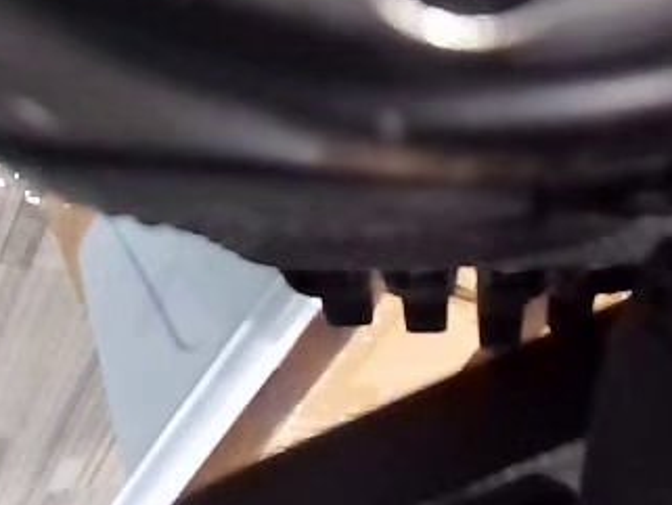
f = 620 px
How far off is the spot at (166, 344) from whoever took this picture? [inches] Spell it out. Eighteen inches
From where this photo was taken, how far away is the spot at (19, 342)? [inches] Spell it out. Forty-two inches
Where along the depth axis is the spot at (91, 53), counting from the camera? [inches] Spell it out. Two inches
Say the depth of the spot at (239, 181). [inches] Spell it out. Two inches
depth of the spot at (354, 306)
[inches] Spell it out. Five inches
Find the distance between the spot at (526, 348) and the camera. [inches] Spell it out. Four inches
